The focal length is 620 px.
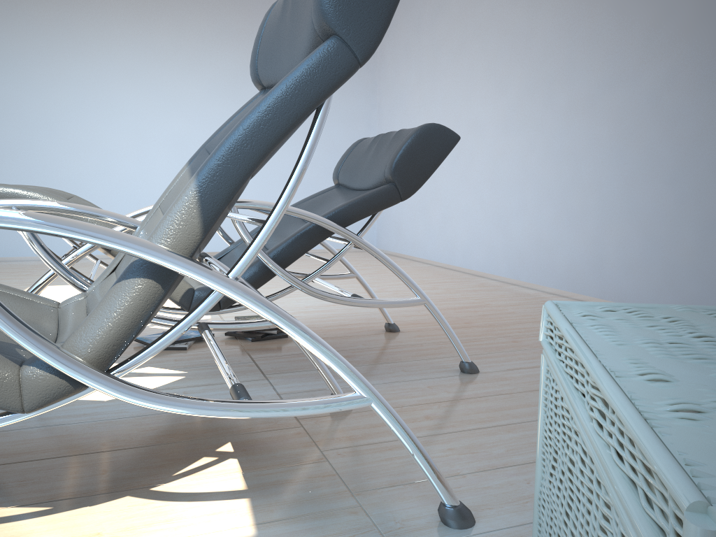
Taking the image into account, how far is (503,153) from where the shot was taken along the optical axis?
486cm

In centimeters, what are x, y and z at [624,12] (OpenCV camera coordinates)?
(156, -150, 364)

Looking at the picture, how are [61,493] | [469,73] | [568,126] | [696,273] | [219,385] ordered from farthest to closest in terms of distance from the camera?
1. [469,73]
2. [568,126]
3. [696,273]
4. [219,385]
5. [61,493]

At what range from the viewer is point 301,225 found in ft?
8.22

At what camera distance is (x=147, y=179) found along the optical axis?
650 centimetres

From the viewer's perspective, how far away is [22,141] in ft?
19.9

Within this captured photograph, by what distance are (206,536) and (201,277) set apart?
1.84 ft

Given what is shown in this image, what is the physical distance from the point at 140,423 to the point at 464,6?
4680 millimetres

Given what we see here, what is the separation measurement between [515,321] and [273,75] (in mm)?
2233

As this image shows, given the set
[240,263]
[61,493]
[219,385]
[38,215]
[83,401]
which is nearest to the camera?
[38,215]

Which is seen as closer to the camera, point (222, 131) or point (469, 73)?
point (222, 131)

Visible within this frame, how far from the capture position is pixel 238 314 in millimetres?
3526

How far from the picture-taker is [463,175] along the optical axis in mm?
5460

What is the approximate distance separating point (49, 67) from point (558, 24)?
15.6 feet

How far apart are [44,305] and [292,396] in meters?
0.87

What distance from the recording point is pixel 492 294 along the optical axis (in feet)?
14.2

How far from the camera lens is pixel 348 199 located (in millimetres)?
2476

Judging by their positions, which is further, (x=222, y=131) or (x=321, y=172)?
(x=321, y=172)

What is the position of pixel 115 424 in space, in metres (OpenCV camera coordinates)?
(-0.72, 0.47, 1.85)

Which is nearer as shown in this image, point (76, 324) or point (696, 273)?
point (76, 324)

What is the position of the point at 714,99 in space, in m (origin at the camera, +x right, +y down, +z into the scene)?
(1.78, -0.84, 3.10)

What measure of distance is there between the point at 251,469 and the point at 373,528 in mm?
404

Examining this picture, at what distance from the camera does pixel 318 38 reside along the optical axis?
1207 millimetres
